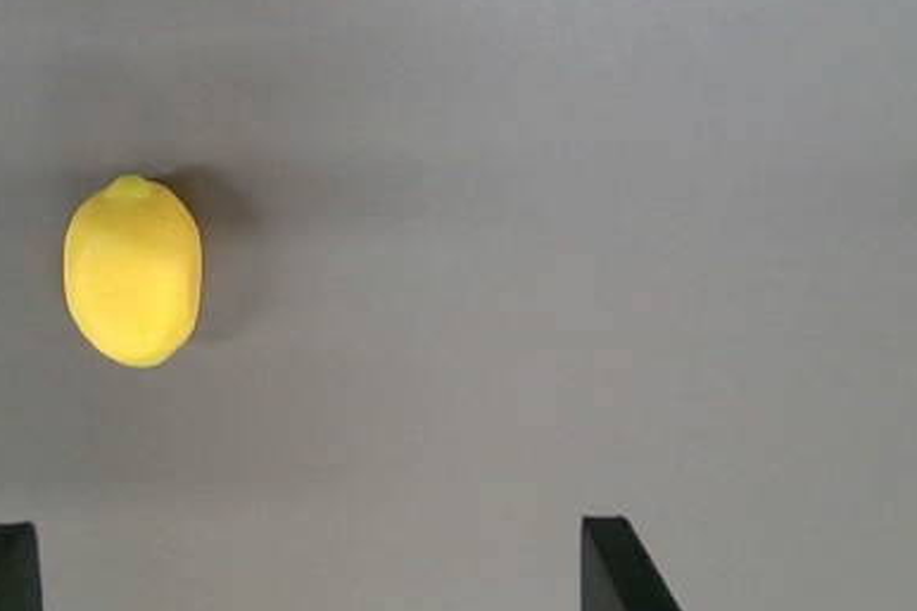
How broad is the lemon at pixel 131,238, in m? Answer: 0.058m.
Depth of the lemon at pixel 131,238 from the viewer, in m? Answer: 0.399m.
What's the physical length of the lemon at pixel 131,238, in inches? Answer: 3.3in.
